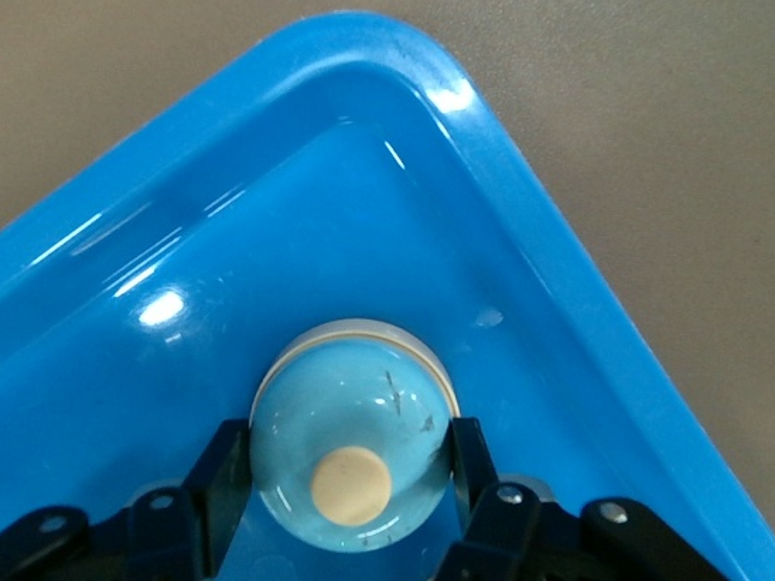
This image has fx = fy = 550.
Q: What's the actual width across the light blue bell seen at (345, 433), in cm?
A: 5.3
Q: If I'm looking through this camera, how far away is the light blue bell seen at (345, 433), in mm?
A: 133
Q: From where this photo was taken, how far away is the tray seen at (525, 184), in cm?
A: 14.0
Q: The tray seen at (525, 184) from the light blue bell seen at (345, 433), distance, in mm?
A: 77
